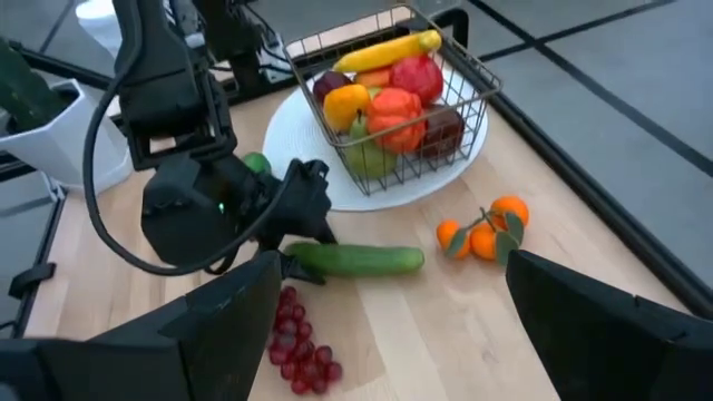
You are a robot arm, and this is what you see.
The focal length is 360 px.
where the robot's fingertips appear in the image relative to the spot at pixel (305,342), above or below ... above
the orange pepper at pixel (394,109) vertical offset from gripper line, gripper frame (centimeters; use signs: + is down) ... -1.0
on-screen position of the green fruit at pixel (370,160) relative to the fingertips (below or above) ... above
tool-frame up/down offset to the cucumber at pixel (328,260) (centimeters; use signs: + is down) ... 15.1
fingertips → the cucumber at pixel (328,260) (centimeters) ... 31.1
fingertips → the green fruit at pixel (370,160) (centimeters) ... 37.7
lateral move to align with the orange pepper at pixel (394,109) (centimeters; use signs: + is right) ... 3.2
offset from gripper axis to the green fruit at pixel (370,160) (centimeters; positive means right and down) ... (0.5, 6.0)
